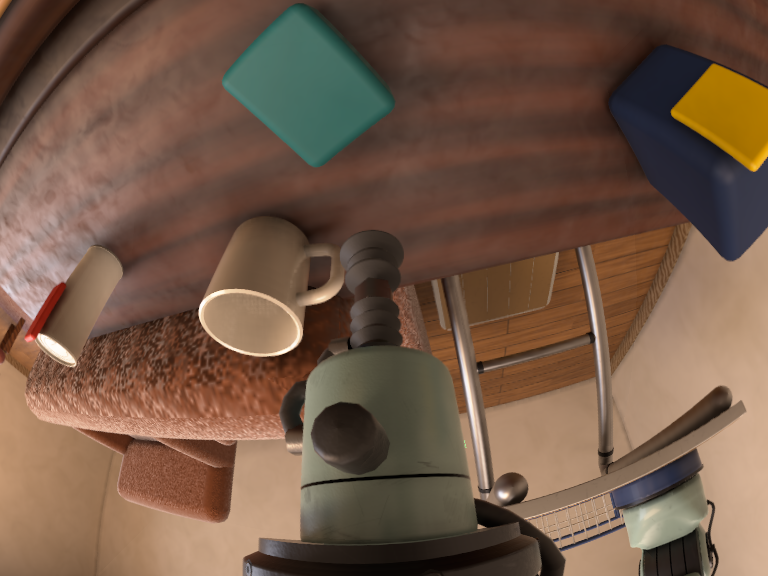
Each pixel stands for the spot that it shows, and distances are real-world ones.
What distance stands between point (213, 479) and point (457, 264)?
1861mm

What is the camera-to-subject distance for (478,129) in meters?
0.224

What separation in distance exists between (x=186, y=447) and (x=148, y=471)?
0.722 m

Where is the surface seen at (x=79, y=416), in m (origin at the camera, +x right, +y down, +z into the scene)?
(-0.503, 0.212, 0.330)

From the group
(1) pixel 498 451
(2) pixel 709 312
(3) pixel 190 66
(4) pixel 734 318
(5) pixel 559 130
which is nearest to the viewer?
(3) pixel 190 66

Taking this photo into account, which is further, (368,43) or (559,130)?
(559,130)

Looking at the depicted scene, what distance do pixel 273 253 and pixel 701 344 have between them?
78.95 inches

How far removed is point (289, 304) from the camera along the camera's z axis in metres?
0.220

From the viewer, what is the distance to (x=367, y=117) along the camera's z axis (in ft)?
0.558

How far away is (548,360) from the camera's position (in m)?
2.010

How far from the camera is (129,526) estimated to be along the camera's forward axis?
2.195 meters

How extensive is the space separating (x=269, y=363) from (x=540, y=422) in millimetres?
2666

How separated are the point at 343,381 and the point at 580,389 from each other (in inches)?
117.81

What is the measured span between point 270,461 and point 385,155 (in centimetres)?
315.1

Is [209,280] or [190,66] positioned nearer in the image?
[190,66]

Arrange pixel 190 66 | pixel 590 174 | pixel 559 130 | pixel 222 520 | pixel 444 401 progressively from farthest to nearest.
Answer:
pixel 222 520 → pixel 590 174 → pixel 559 130 → pixel 190 66 → pixel 444 401

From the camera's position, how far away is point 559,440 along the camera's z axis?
213.2 cm

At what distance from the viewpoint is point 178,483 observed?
1.399 metres

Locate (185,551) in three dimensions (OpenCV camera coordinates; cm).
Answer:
(-199.4, 264.7, 201.0)

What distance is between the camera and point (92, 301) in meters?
0.238

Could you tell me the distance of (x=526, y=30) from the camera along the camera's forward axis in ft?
0.536

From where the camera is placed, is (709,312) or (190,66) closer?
(190,66)

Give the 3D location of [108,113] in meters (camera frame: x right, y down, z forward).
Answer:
(-0.234, -0.148, 0.172)
